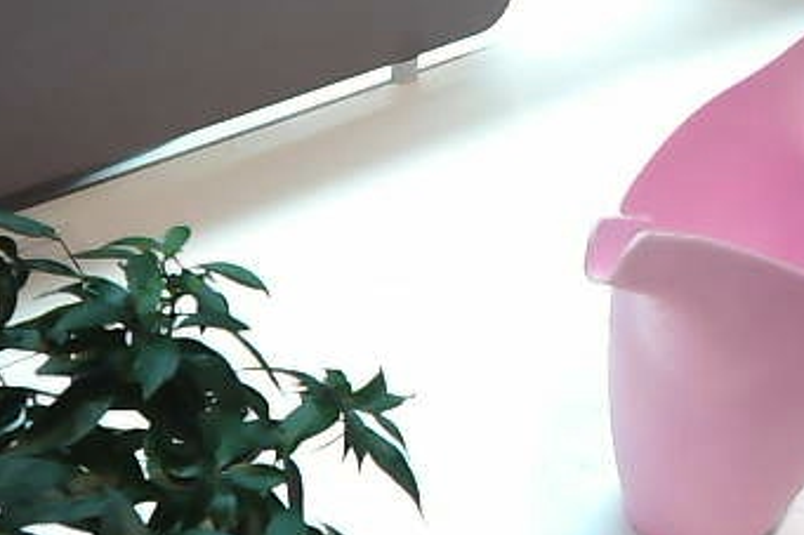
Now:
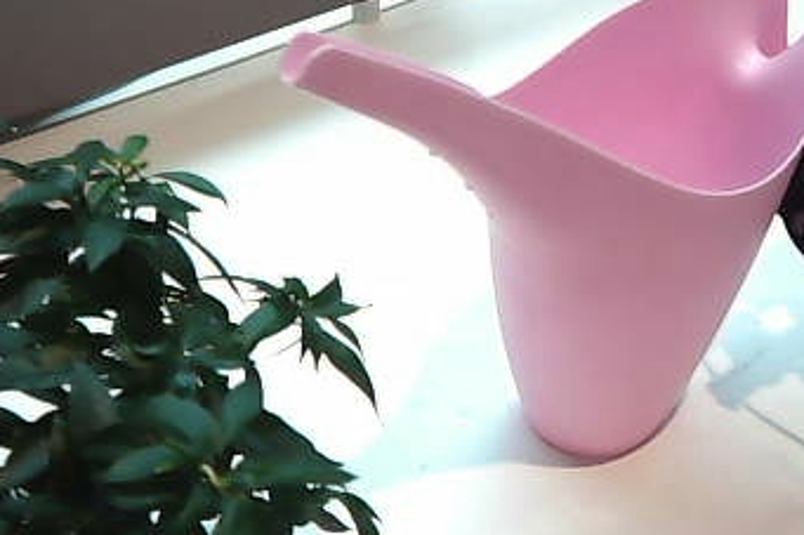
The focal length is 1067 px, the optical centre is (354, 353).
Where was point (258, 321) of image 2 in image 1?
[300, 419]
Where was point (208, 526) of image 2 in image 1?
out of view
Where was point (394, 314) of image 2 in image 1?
[432, 385]
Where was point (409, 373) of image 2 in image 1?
[447, 447]
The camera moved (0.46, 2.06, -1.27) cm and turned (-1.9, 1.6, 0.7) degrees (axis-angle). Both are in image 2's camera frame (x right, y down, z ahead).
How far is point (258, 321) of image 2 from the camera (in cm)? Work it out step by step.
Match in image 1: (300, 419)
Lens distortion: small
With the camera's turn undone = (300, 419) rotated by (1.9, -1.6, -0.7) degrees = (271, 384)
Shift in y = 384 − 321 = 63 px
Pixels from centre = 384 − 353 = 31 px
Depth = (focal length × move down − pixels from centre × move ahead) ÷ shift = (1067 × 2.06 − 31 × (-1.27)) ÷ 63 = (2198.02 − (-39.37)) ÷ 63 = 2237.39 ÷ 63 = 35.5 cm
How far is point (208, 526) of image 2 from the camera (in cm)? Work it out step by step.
Match in image 1: out of view, so can't triangulate
Depth ≈ 21.9 cm
